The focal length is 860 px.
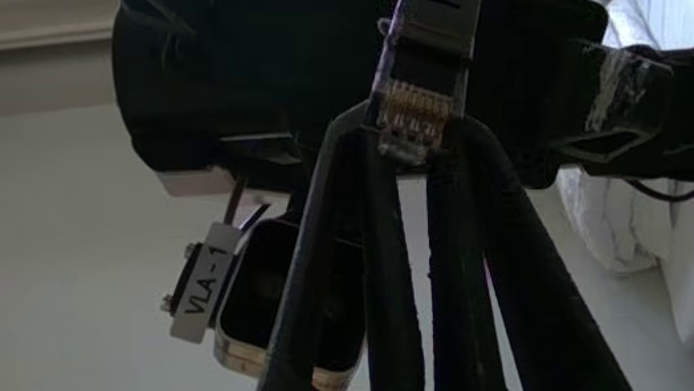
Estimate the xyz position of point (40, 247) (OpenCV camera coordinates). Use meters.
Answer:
(-0.862, 0.143, 2.400)

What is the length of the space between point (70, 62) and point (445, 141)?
9.359 feet

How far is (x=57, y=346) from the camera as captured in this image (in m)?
2.13

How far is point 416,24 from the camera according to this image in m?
0.13

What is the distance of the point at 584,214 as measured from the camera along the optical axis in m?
2.11

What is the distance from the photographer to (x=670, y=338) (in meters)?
2.00

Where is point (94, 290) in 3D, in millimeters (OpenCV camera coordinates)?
(-665, 249, 2257)

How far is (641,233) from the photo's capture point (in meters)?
2.09

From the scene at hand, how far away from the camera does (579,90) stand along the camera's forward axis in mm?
222

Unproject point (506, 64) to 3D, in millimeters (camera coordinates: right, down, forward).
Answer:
(41, -34, 223)

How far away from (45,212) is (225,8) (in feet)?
8.00

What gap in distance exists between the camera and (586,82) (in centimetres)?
22.2

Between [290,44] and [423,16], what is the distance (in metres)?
0.09

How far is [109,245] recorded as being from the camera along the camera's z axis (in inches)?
93.23

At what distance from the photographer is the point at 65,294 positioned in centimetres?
226.0
